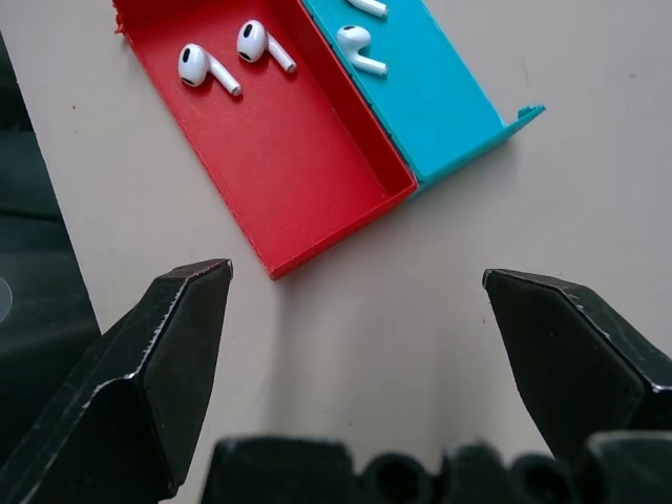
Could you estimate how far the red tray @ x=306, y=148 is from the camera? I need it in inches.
It's roughly 7.8 inches from the lens.
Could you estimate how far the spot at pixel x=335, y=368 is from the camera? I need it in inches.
It's roughly 7.2 inches from the lens.
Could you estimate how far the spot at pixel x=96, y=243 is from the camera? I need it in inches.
It's roughly 7.3 inches from the lens.
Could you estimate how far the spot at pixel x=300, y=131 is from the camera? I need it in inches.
It's roughly 7.9 inches from the lens.
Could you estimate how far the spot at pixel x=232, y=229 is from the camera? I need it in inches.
It's roughly 7.5 inches from the lens.
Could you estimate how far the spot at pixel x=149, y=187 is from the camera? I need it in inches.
It's roughly 7.5 inches from the lens.
